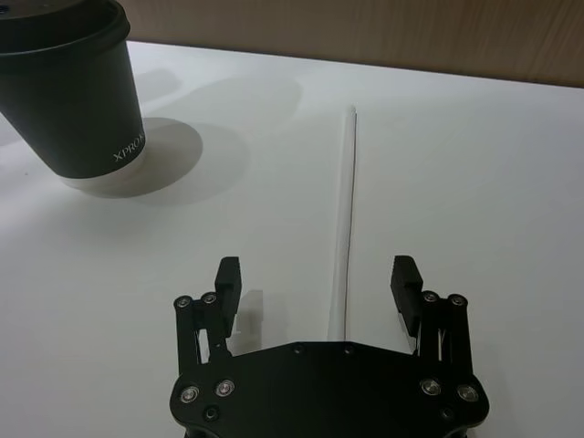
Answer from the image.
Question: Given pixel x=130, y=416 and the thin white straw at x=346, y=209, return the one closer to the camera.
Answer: pixel x=130, y=416

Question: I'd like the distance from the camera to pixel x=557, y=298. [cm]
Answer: 19.5

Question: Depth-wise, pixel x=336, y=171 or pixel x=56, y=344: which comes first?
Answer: pixel x=56, y=344

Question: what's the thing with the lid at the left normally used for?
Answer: holding hot drinks

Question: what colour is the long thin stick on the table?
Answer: it's white.

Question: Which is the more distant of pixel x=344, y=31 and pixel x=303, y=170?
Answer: pixel x=344, y=31

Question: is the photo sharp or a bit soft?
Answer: it's a bit soft and grainy, but everything is still easy to make out.

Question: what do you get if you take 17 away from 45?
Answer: 45 minus 17 is 28.

